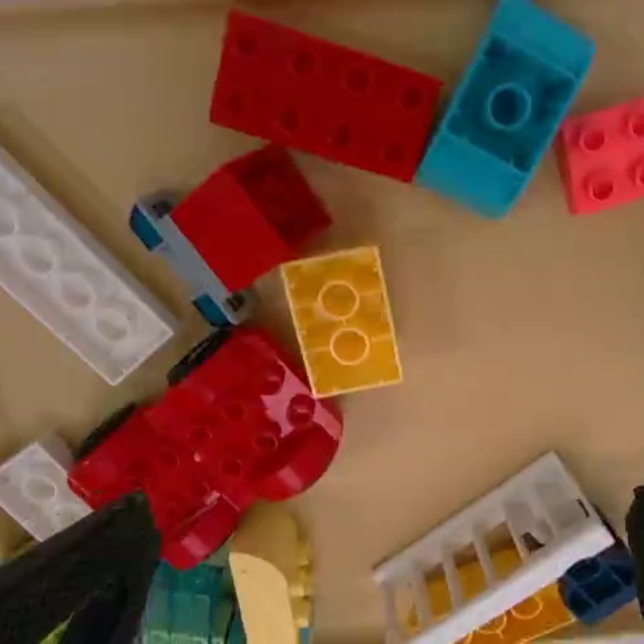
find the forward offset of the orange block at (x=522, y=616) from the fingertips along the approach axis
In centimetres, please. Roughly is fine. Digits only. 7
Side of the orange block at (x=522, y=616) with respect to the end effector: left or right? right
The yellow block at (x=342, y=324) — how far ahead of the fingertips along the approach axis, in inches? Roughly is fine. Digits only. 4
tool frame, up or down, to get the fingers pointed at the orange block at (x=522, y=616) down
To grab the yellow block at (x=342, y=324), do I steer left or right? left
